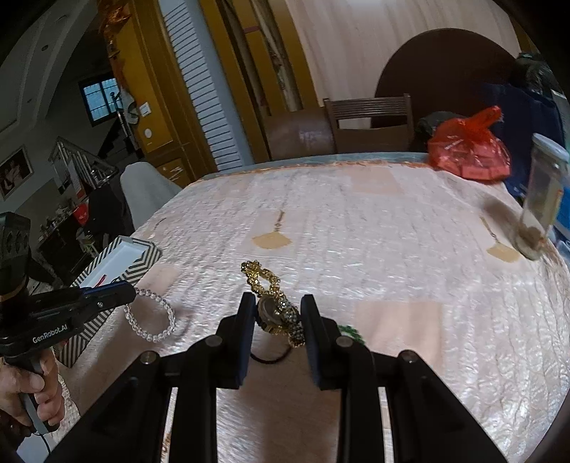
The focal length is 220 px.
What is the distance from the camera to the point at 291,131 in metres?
0.984

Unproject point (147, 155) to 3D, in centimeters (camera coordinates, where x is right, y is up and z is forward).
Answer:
(-89.8, 62.3, 125.8)

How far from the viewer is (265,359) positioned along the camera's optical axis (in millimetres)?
201

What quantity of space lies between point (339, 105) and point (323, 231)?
29.27 inches

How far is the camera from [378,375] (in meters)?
0.062

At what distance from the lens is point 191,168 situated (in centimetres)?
123.8

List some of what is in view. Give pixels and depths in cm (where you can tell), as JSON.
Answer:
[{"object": "gold watch", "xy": [276, 308], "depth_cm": 12.3}, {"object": "table", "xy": [356, 232], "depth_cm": 31.6}, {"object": "clear bead bracelet", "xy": [149, 315]}]

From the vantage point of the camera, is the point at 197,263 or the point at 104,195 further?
the point at 104,195

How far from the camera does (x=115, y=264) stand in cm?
45.3

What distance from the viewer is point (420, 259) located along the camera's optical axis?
23.8 centimetres

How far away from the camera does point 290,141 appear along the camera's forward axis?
1016 millimetres

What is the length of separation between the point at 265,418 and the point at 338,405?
6.6 centimetres

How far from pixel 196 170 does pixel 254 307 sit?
134.5 cm

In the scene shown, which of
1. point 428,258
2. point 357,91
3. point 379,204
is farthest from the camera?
point 357,91

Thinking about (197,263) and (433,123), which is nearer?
(197,263)

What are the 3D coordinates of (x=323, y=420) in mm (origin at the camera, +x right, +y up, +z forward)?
(41, -150, 137)

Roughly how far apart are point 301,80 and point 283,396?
1.134 m

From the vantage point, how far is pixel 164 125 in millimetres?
1070
